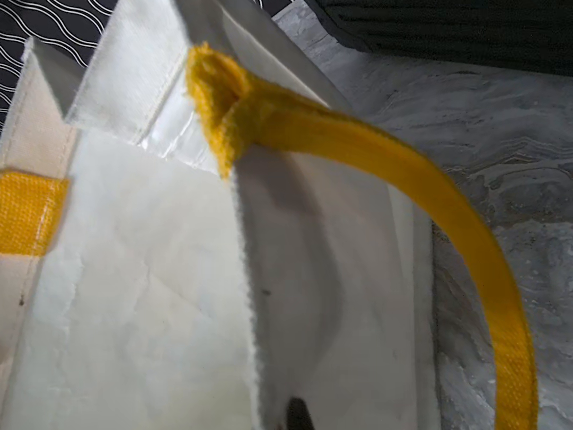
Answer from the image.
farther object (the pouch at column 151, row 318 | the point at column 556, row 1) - the pouch at column 151, row 318
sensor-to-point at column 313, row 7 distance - 0.300 metres
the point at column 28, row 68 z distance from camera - 0.176 metres
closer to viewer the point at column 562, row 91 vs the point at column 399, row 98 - the point at column 562, row 91
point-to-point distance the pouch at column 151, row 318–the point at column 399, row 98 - 0.260 metres
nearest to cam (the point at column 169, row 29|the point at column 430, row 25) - the point at column 169, row 29
